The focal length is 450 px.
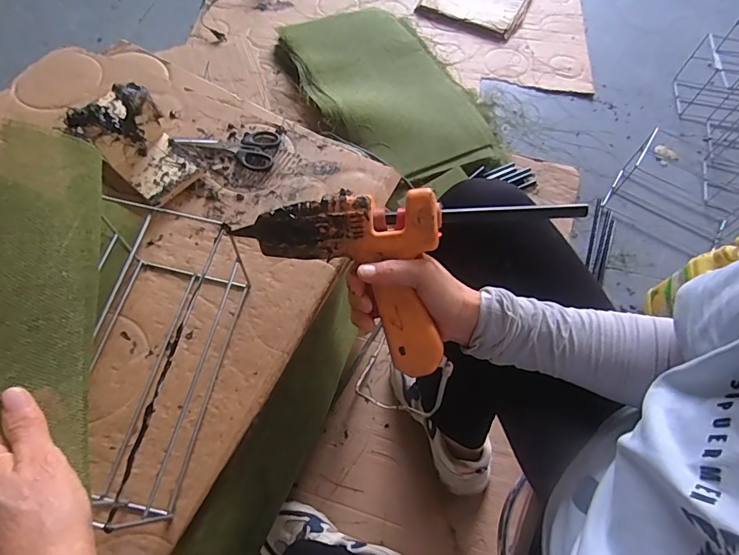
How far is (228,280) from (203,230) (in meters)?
0.079

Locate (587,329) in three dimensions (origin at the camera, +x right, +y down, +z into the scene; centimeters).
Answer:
(19.6, 4.7, 40.3)

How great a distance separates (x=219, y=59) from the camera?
1.159m

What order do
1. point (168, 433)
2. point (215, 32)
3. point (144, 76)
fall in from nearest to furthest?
point (168, 433) → point (144, 76) → point (215, 32)

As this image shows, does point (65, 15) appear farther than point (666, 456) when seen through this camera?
Yes

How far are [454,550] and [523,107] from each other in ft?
3.260

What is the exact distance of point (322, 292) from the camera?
52.4cm

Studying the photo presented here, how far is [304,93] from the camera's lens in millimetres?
1084

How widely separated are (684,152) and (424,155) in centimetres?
64.1

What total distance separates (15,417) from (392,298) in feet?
0.876

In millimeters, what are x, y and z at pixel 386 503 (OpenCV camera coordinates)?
(28, 373, 731)

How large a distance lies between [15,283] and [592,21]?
152.8 centimetres

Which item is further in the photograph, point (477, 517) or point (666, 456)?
point (477, 517)

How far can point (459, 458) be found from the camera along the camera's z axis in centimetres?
67.0

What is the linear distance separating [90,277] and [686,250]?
1099 mm

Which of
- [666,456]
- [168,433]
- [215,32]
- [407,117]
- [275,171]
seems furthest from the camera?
[215,32]

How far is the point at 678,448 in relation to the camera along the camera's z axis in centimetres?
27.7

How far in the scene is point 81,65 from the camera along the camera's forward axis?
25.92 inches

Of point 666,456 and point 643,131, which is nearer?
point 666,456

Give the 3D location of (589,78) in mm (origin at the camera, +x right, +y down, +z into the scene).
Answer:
(579, -525, 1183)

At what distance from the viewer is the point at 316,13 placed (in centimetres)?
127.5

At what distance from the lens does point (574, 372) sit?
0.405 metres

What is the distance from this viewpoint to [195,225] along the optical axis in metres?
0.554
